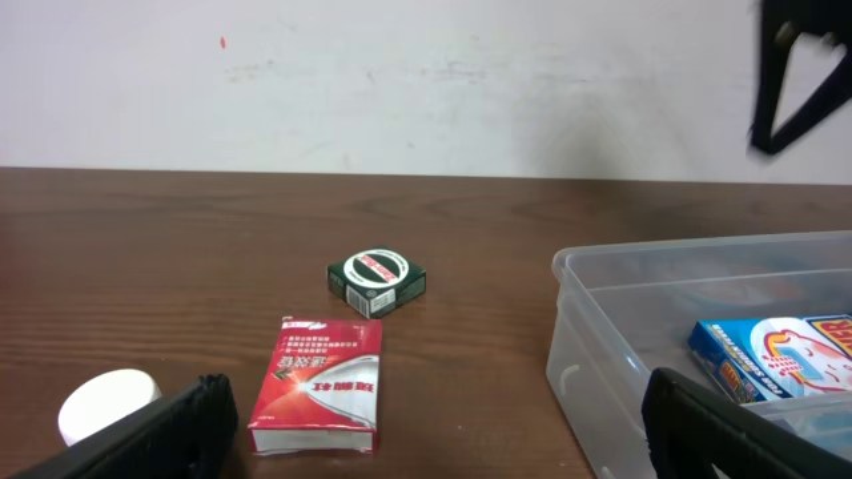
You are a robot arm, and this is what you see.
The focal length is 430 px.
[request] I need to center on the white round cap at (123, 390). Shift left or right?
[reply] left
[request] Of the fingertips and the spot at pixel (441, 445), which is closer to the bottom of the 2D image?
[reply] The spot at pixel (441, 445).
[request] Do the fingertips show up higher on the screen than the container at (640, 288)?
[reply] No.
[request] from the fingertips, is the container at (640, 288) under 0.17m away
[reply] No.
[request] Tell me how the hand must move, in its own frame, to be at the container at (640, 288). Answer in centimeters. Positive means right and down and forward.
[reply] [15.2, 9.5, 19.3]
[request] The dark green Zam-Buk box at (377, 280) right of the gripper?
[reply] No.
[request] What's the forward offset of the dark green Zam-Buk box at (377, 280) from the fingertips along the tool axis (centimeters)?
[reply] 24.0
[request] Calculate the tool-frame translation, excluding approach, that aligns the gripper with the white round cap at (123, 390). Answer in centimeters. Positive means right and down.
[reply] [-11.8, 5.2]
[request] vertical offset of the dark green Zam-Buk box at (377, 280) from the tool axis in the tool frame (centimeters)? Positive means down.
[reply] 11.7
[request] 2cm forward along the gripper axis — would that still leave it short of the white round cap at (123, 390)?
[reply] Yes.
